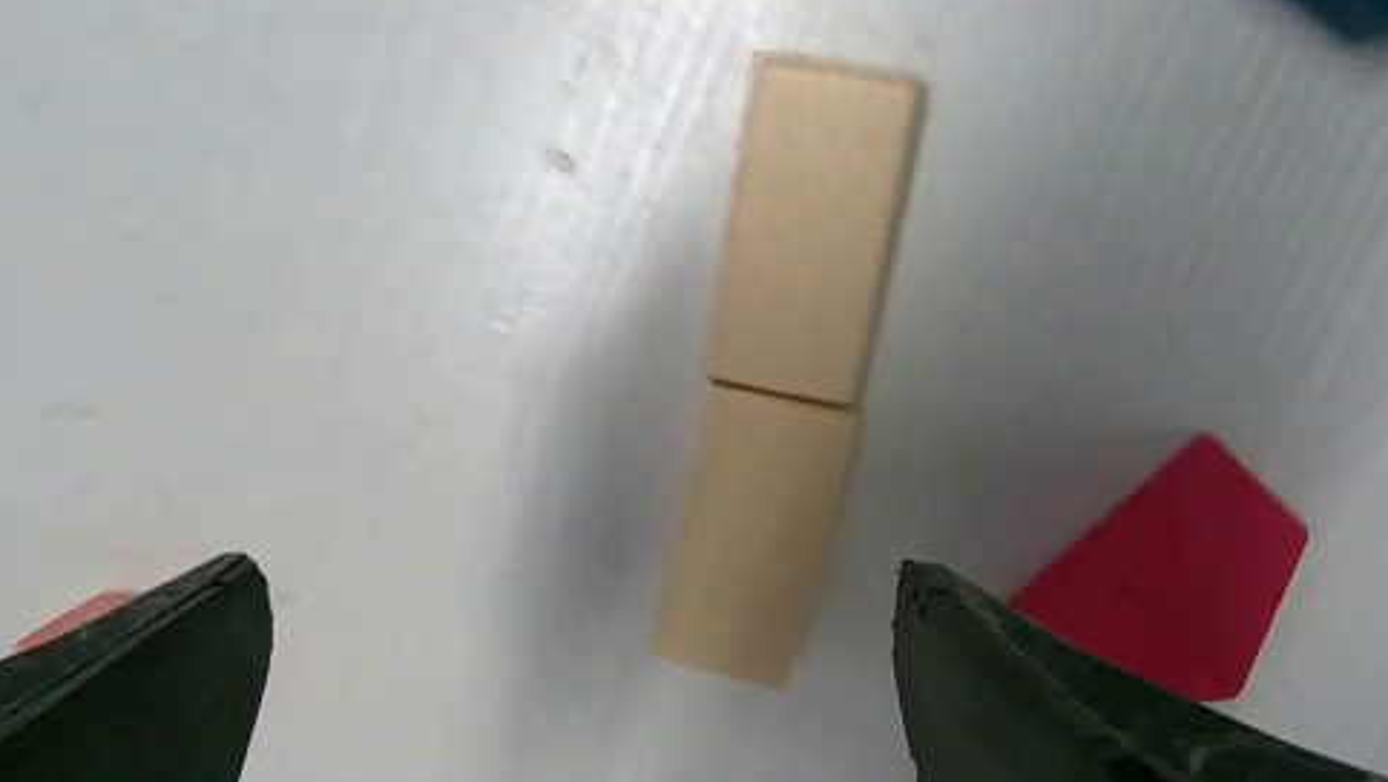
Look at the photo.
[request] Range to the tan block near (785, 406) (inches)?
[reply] 8.5 in
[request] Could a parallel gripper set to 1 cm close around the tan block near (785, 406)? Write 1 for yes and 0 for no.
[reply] 0
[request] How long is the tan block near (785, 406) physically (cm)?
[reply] 5.8 cm
